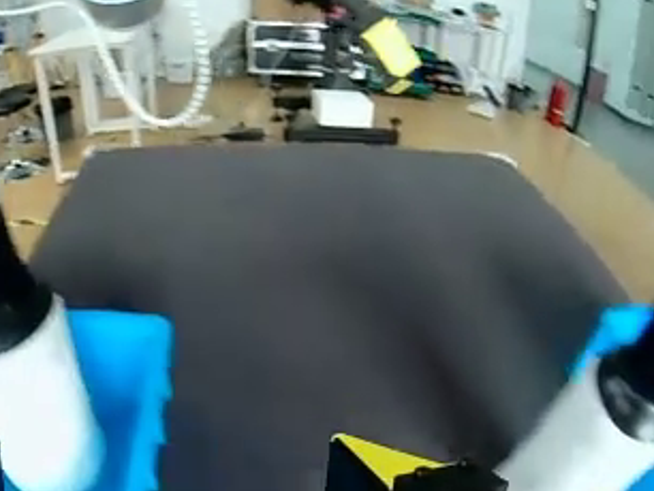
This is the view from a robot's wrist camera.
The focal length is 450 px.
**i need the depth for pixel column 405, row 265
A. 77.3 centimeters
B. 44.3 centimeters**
B

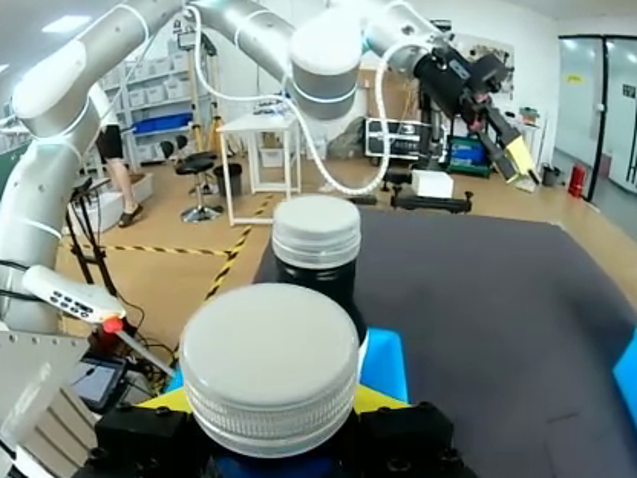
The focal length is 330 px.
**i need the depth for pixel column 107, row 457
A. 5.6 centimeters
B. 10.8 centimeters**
A

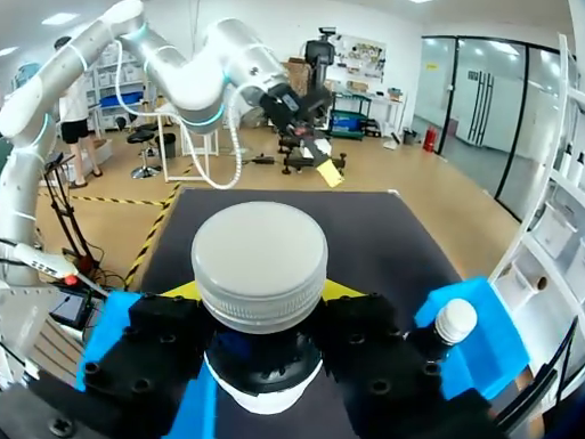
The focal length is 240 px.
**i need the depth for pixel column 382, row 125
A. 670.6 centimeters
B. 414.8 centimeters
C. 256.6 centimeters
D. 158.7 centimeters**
B

